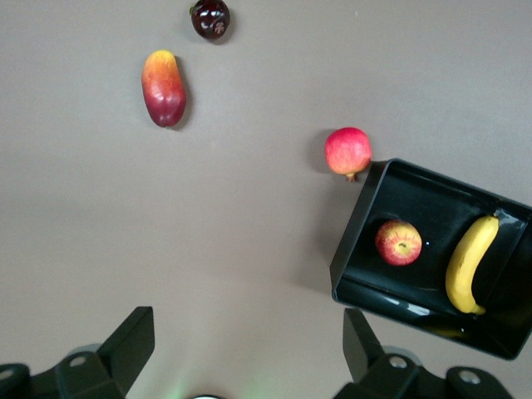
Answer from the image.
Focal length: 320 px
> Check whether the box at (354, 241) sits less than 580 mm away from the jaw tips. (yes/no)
yes
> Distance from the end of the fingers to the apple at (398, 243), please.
426 mm
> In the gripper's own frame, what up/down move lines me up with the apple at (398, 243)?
down by 35 mm
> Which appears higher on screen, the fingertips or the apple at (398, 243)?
the apple at (398, 243)
